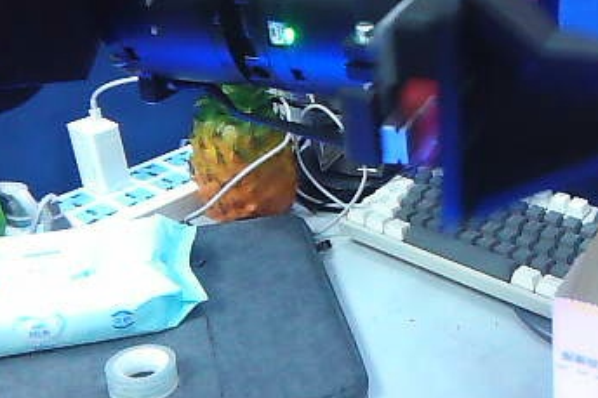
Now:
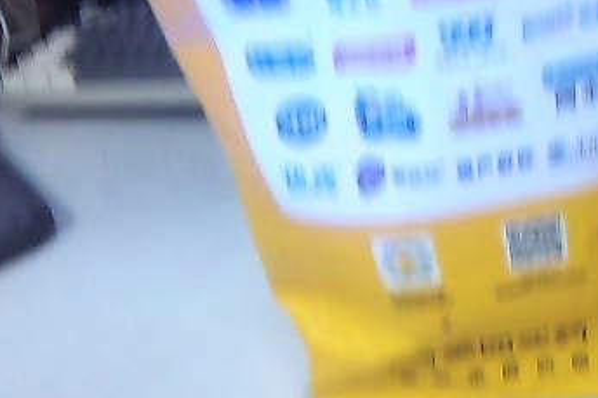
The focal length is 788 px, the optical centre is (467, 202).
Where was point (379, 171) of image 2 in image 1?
out of view
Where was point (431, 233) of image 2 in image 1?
out of view
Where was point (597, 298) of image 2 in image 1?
out of view
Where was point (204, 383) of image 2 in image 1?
out of view
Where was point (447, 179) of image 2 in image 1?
out of view
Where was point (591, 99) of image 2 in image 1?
out of view
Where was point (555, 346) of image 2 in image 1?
out of view
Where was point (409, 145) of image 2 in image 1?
out of view
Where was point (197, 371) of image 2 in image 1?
out of view
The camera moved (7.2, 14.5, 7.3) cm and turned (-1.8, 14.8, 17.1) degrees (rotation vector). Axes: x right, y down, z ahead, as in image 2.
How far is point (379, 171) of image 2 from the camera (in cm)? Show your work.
In image 1: out of view, so can't triangulate
Depth ≈ 22.9 cm
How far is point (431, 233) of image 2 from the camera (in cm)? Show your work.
In image 1: out of view, so can't triangulate
Depth ≈ 23.9 cm
